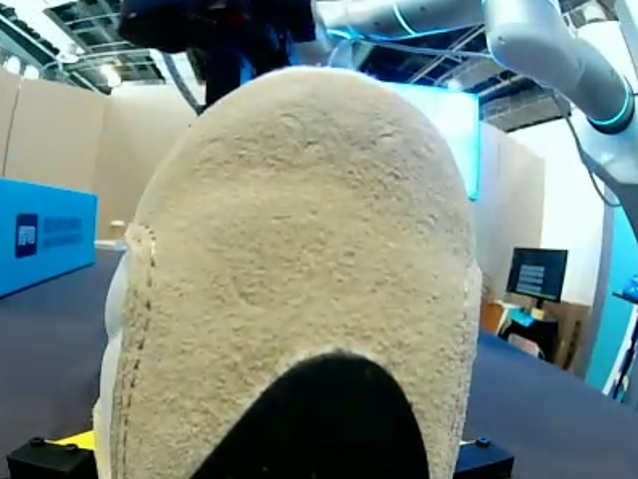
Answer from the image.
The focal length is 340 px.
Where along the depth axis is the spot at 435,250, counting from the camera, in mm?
approximately 70 mm
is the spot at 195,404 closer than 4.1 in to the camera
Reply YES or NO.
YES
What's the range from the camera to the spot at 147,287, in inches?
approximately 2.2 in
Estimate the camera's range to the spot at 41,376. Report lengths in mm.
approximately 142 mm
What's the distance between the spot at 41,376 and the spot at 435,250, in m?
approximately 0.218 m
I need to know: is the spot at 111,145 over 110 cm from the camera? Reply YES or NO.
YES
